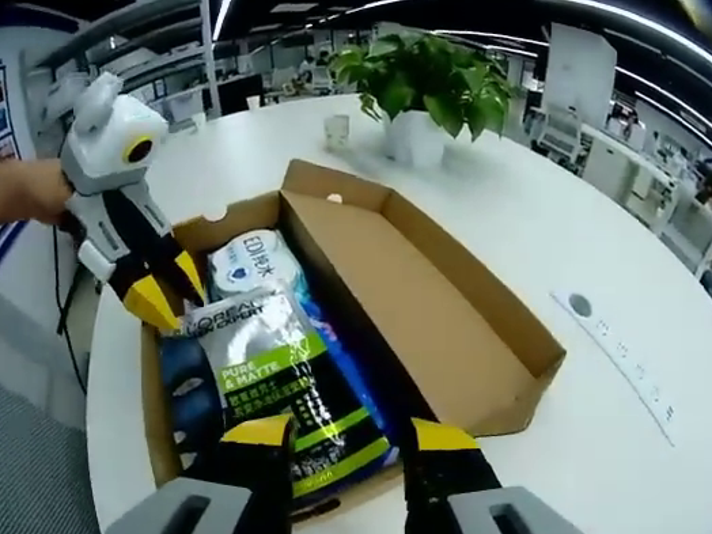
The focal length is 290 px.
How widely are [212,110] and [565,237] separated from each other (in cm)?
207.3

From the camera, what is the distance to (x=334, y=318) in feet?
0.71

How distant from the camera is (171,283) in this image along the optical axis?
20.8cm

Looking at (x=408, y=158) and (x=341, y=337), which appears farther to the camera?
(x=408, y=158)

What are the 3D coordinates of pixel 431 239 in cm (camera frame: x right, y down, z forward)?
(8.7, -3.2, 32.3)

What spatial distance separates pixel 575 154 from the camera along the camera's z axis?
2.07 meters

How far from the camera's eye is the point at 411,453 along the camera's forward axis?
0.269 ft

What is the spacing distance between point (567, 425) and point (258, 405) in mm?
268

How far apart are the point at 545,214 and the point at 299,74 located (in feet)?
19.35

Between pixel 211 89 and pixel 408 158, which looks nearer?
pixel 408 158

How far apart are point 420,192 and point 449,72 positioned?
241 mm

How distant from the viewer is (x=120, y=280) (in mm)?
147

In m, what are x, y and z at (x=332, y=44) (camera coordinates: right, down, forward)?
(-0.461, -4.783, 4.746)

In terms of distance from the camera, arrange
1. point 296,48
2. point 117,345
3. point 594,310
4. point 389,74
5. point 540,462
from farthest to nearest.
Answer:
point 296,48
point 389,74
point 594,310
point 117,345
point 540,462

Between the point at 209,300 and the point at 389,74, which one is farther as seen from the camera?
the point at 389,74

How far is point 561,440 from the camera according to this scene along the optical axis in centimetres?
17.3

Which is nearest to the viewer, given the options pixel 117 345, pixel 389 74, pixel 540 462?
pixel 540 462

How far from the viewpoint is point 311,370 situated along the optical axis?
169 millimetres

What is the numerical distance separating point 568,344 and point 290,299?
0.988ft

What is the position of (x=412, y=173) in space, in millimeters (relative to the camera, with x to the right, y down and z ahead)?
(116, -193, 560)

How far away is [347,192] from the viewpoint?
1.172 ft

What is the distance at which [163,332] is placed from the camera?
0.19m

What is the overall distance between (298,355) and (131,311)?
4.95 inches
